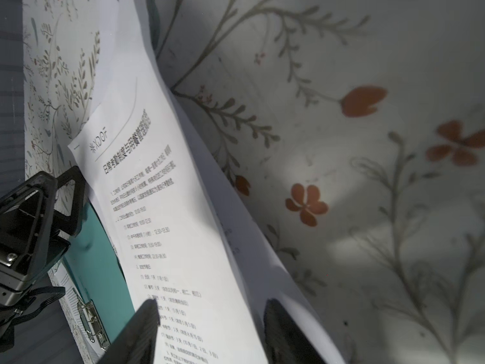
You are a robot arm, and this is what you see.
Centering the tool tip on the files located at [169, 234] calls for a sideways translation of 1 in to the left.
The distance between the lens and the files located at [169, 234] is 6 in.
